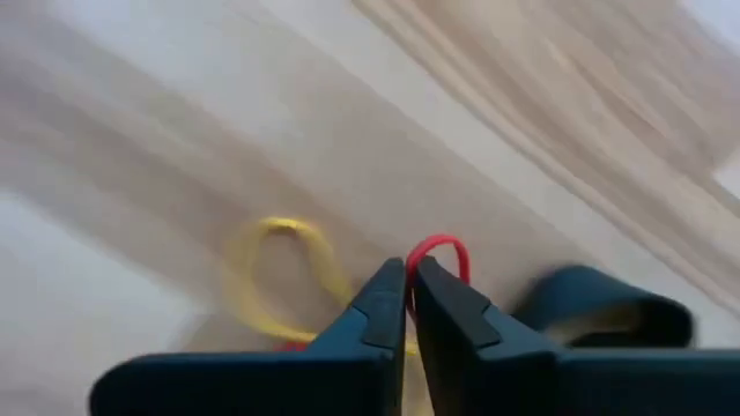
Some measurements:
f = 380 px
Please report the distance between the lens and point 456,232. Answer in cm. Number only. 12.0
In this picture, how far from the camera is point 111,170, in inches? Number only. 4.3
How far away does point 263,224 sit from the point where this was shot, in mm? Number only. 115
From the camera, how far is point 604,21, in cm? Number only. 11.1
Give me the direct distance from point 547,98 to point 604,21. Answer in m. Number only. 0.028
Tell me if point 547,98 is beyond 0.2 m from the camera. no
